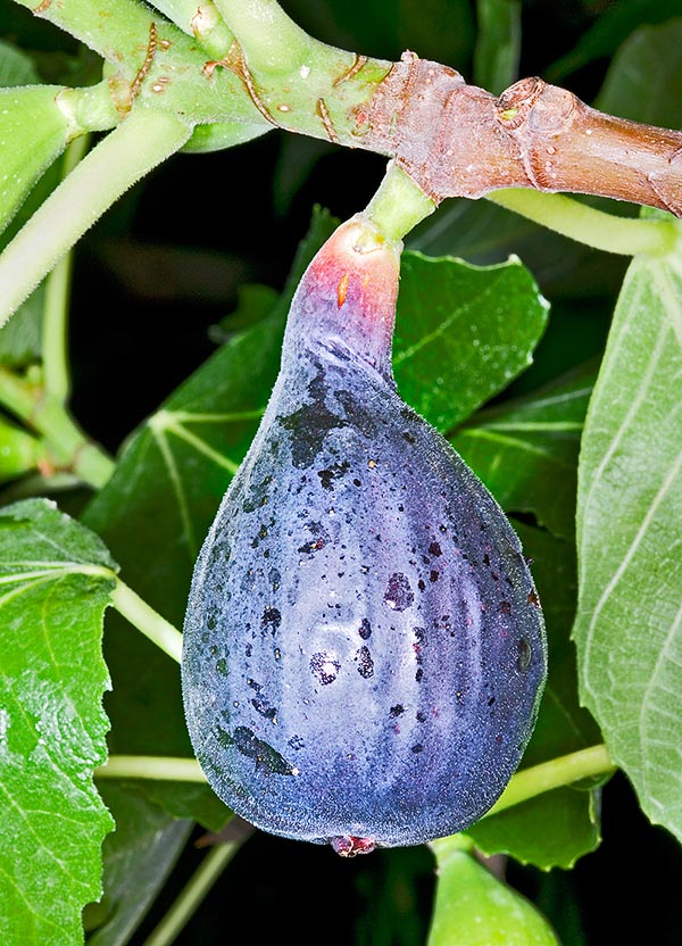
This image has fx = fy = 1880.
Planning a pinch grasp on the fig near x=359, y=596: how wide is it, in millimeters? Digits only. Answer: 41
Report the longest visible dimension of the fig near x=359, y=596. In millimeters, please. Digits only. Answer: 74
Report the depth value at the fig near x=359, y=596. In millimeters, please. Digits only. Answer: 219
